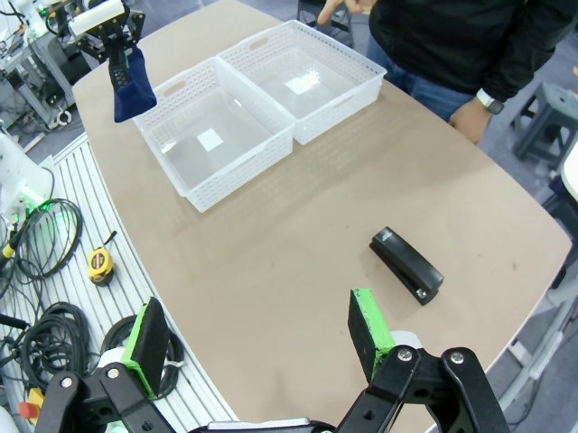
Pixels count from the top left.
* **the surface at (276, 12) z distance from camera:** 237.8 cm
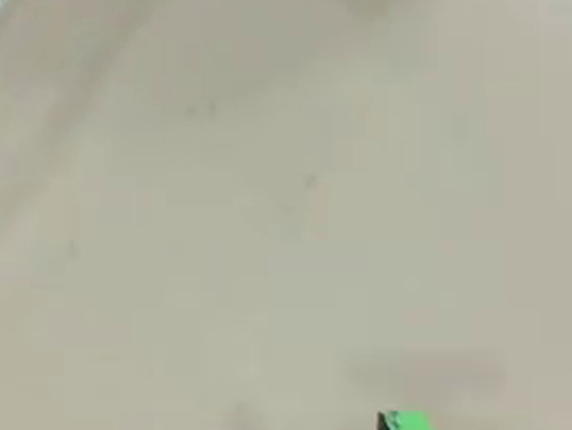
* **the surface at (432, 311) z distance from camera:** 44.7 cm
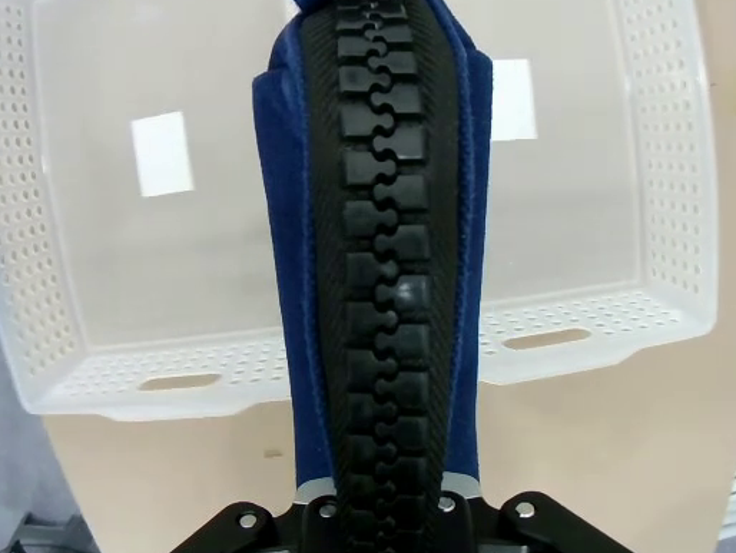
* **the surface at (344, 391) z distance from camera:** 8.2 cm
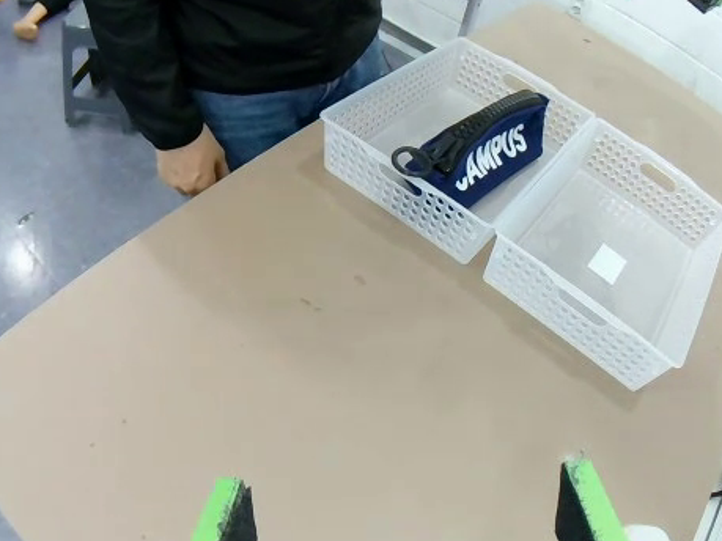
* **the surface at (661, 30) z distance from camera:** 169.0 cm
